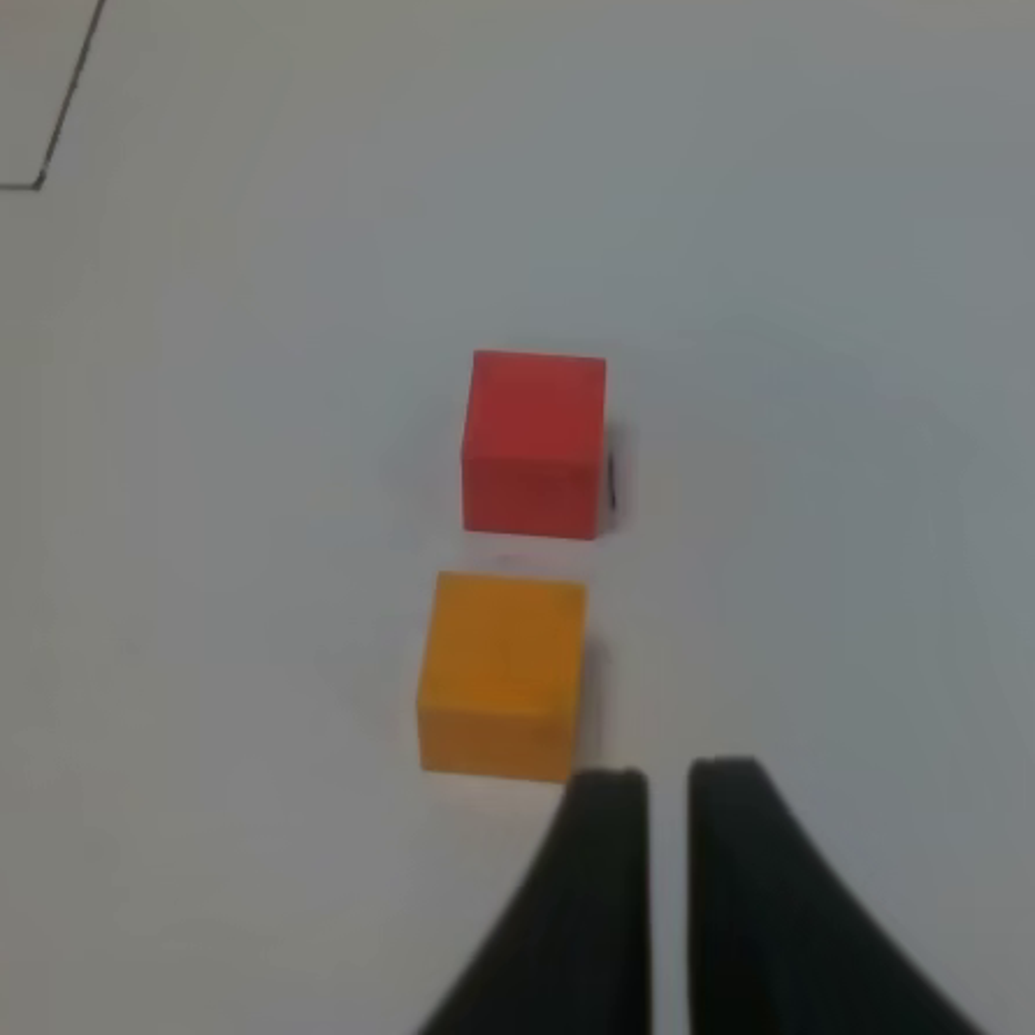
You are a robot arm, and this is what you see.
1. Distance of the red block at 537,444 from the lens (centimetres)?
40.4
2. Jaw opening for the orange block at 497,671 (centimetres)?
4.0
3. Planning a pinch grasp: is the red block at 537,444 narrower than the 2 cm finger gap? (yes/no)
No.
